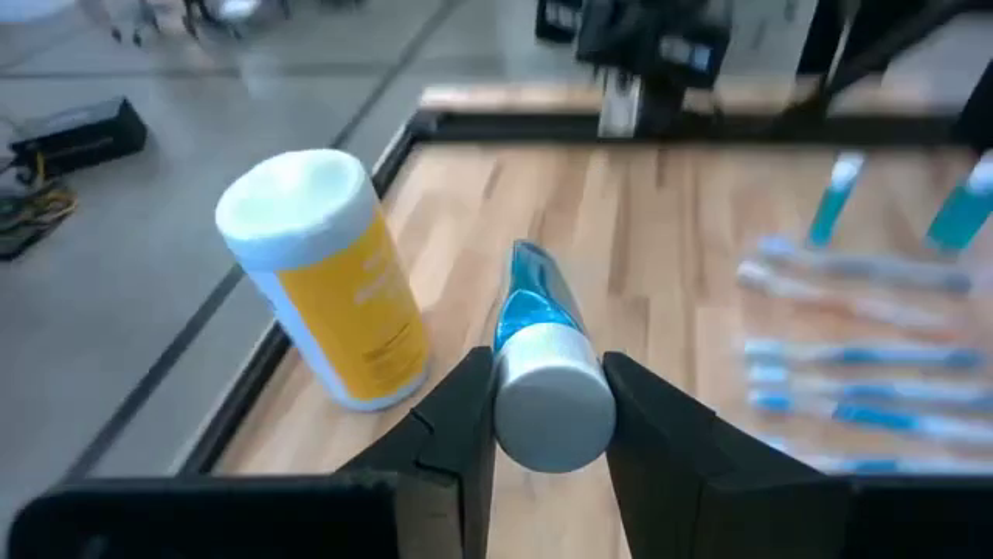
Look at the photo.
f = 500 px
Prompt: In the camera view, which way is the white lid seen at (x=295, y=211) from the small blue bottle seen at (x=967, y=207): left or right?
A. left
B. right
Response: A.

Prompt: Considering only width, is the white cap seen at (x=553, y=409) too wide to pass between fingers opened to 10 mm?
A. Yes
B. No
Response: A.

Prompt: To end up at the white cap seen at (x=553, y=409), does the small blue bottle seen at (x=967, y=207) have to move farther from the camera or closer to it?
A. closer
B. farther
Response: A.

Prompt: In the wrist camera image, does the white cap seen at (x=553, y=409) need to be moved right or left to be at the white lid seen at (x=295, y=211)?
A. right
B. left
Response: B.

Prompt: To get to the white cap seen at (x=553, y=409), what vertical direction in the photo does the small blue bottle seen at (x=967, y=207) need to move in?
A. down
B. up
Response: A.

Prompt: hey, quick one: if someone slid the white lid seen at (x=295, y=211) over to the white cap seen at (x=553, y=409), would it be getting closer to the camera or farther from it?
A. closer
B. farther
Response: A.

